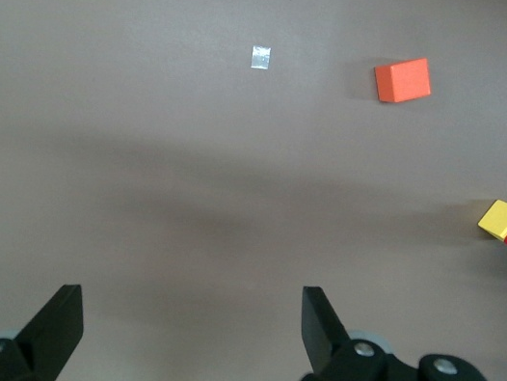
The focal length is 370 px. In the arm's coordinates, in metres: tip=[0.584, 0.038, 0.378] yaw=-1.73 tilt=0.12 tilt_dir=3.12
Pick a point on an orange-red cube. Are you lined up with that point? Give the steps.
Orange-red cube: at (403, 81)
Spot straight below the gripper: (205, 143)
Error right in the image ≈ 0.261 m
Error up in the image ≈ 0.083 m
Image right, in the arm's axes = (cos(yaw), sin(yaw)) = (cos(-1.73), sin(-1.73)) = (-0.159, -0.987)
Image up, in the arm's axes = (-sin(yaw), cos(yaw)) = (0.987, -0.159)
Move = error right · image right + error up · image up = 0.261 · (-0.159, -0.987) + 0.083 · (0.987, -0.159) = (0.040, -0.271) m
Goal = tip + move = (0.584, 0.038) + (0.040, -0.271) = (0.624, -0.233) m
Length of the move = √(0.040² + (-0.271)²) = 0.274 m
Lined up (within 0.02 m)? 0.274 ≥ 0.02, so no
